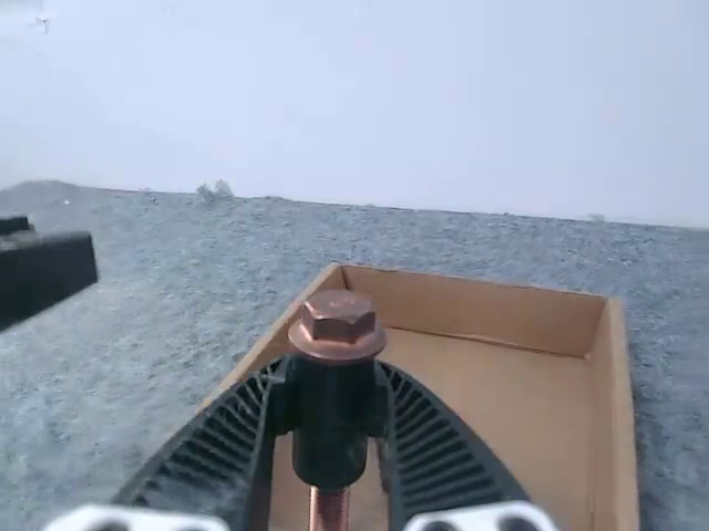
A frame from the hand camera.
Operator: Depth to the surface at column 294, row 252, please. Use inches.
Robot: 16.4 in
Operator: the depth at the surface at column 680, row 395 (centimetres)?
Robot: 24.2 cm
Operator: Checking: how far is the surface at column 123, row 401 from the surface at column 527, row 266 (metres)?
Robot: 0.276 m
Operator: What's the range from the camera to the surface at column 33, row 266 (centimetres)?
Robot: 12.5 cm
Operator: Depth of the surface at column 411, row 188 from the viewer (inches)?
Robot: 18.5 in
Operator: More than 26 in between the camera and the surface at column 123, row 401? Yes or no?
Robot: no
